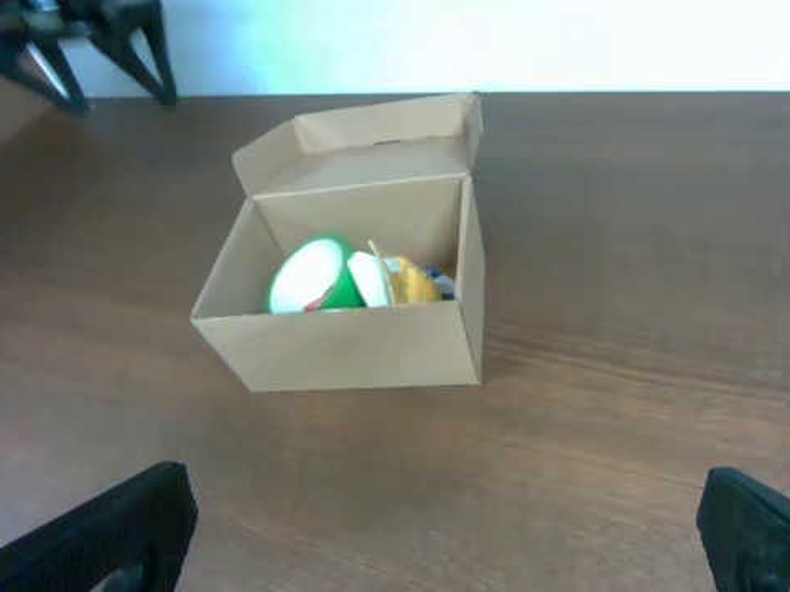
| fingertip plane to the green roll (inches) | 12.0 |
